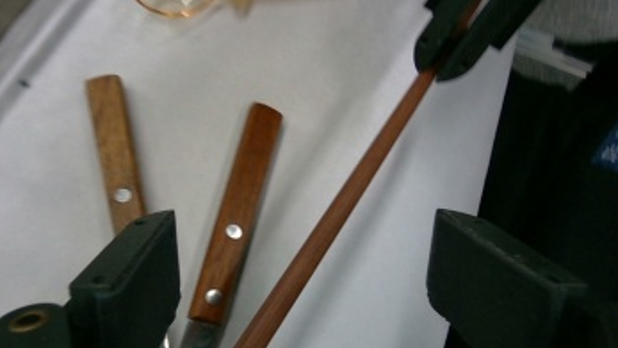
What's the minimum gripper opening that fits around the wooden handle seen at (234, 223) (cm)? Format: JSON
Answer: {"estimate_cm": 1.5}
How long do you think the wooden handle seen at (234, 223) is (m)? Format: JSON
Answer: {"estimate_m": 0.096}
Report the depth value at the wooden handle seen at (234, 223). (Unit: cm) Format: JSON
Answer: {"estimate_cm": 15.7}
